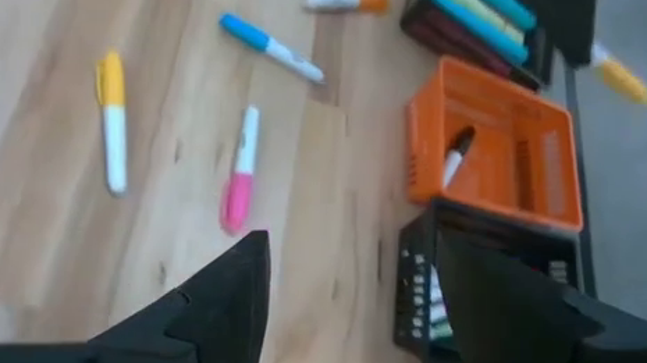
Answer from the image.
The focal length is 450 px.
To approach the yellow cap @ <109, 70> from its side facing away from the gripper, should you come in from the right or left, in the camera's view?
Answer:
Left.
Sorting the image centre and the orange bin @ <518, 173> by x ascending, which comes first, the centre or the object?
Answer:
The centre.
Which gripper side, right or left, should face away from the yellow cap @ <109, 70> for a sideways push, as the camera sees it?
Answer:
Right.
